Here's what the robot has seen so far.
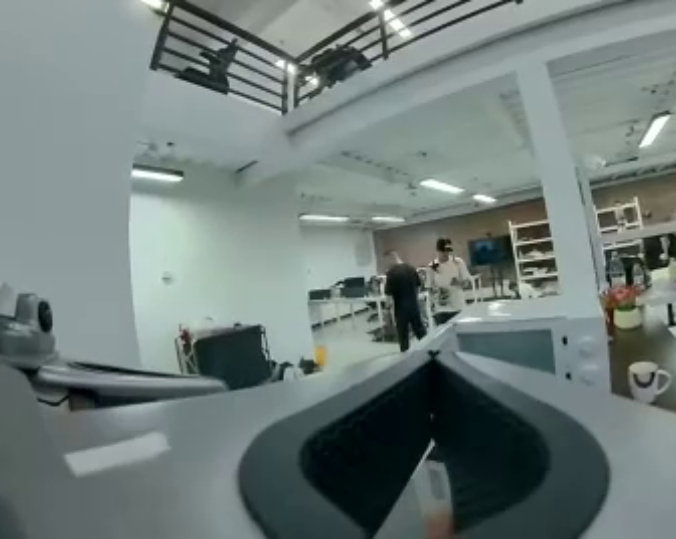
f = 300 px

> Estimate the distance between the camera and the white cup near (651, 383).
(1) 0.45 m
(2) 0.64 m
1
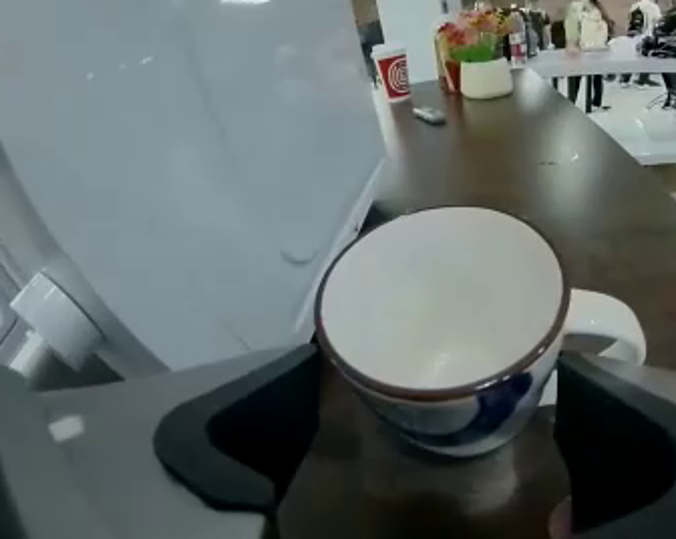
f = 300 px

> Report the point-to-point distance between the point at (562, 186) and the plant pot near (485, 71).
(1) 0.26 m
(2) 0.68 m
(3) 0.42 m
3
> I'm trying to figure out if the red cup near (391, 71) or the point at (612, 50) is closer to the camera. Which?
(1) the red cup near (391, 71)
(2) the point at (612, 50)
1
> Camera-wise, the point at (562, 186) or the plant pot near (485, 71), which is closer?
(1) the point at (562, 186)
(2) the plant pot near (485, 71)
1
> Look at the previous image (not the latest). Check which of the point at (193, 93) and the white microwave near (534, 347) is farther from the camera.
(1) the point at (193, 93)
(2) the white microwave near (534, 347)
1
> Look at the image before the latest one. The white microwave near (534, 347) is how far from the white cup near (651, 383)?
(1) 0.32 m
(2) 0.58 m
1
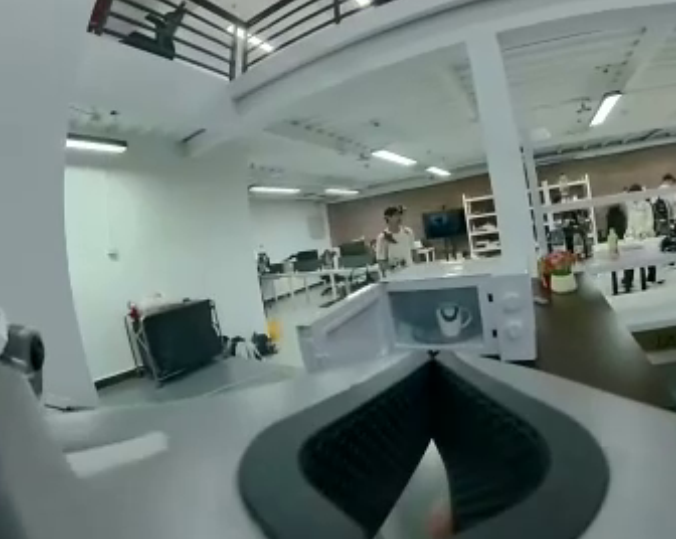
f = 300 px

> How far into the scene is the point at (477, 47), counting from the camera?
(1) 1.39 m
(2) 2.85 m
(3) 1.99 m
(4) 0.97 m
1
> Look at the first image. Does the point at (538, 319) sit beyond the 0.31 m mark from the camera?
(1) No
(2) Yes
2
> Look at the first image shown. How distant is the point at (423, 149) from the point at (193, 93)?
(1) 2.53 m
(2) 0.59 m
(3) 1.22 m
1
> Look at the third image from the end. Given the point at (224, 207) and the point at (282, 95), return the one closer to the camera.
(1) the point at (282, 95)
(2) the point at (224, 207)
1
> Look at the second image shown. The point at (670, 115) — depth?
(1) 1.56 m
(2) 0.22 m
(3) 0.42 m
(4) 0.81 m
4
